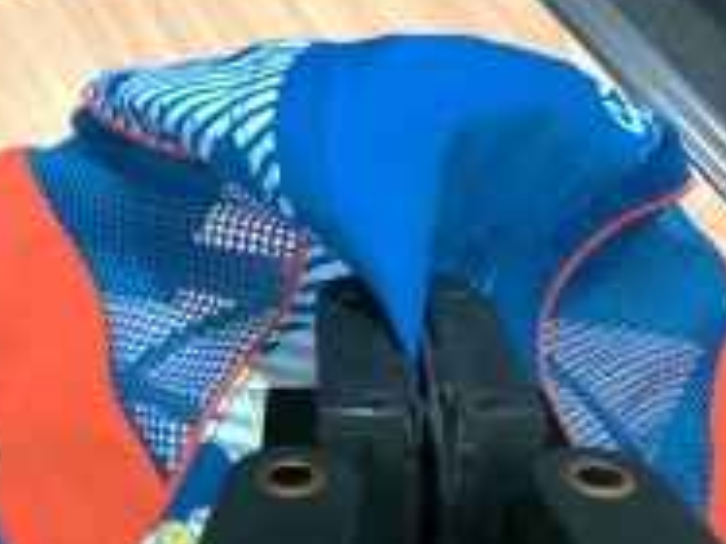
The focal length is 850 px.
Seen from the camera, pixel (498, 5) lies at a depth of 53 cm.
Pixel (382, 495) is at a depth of 8 cm.
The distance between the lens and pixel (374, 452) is 8 cm.
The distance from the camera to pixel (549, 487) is 7 cm.
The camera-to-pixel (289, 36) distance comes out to 50 cm.
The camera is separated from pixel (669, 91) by 131 cm.
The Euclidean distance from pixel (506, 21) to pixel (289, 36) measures 14 cm.
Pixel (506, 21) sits 53 cm from the camera.
